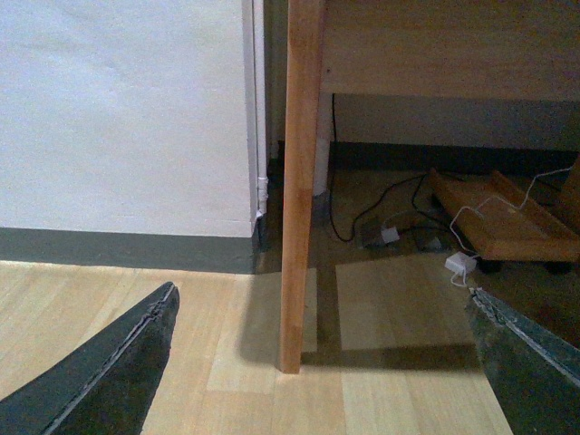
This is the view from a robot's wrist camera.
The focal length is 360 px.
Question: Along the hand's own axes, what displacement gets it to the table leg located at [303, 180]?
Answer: 0.9 cm right; 11.3 cm down; 34.5 cm forward

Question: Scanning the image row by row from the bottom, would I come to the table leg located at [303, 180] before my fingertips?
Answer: no

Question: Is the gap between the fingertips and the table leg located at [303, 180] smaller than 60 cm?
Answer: yes

